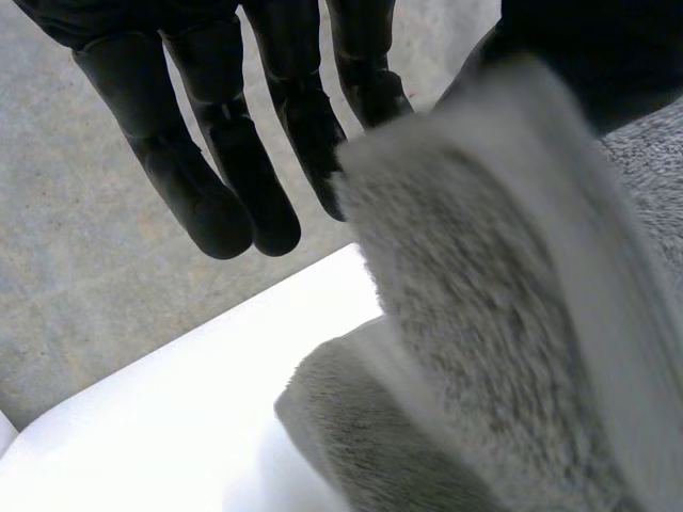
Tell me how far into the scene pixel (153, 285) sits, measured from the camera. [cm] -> 56.1
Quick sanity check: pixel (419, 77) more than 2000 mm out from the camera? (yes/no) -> no
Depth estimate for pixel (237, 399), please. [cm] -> 35.0
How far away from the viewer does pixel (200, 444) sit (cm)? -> 31.3
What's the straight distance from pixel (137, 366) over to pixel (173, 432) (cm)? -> 22.9
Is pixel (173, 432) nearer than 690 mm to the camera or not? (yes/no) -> yes
